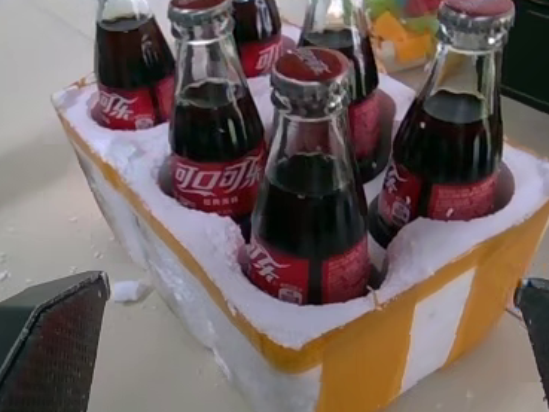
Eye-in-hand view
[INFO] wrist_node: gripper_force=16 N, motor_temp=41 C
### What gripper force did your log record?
The log recorded a gripper force of 16 N.

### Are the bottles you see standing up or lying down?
Standing upright.

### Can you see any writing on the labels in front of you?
Yes, white writing.

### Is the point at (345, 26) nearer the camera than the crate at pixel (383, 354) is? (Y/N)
N.

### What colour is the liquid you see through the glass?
Dark brown, almost black.

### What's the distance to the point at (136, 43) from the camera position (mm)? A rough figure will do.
323

